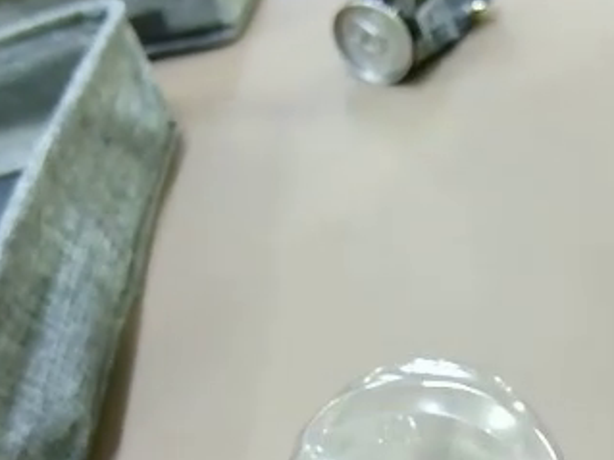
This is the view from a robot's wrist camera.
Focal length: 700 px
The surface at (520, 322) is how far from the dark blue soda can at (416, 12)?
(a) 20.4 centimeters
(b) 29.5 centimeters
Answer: a
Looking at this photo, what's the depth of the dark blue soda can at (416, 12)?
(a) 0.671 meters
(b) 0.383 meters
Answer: b
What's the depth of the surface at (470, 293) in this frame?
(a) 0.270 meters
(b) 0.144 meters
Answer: a
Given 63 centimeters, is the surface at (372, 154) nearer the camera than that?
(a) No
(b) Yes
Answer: b
